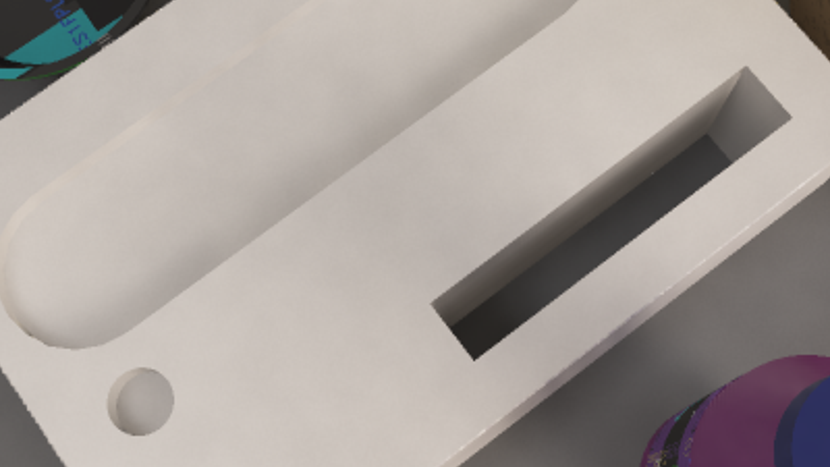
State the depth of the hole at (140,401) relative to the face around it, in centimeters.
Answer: Roughly 0.8 cm.
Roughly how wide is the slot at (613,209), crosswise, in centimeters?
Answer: Roughly 1.7 cm.
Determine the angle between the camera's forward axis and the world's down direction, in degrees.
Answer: Roughly 13 deg.
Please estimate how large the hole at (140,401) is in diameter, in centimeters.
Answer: Roughly 1.6 cm.
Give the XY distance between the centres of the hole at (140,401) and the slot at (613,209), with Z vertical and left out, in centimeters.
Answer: Roughly 12.2 cm.
